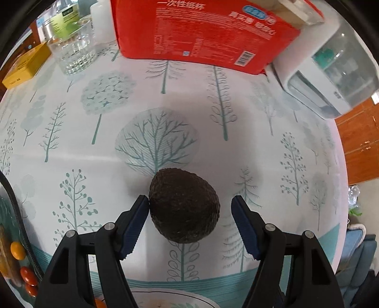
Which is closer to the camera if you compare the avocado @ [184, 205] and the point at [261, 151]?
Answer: The avocado @ [184, 205]
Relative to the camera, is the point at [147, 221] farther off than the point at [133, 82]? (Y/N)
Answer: N
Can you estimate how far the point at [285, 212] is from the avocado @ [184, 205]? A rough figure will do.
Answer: About 179 millimetres
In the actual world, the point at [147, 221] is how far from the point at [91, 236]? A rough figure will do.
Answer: About 82 millimetres
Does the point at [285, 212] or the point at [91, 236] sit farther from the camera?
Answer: The point at [285, 212]
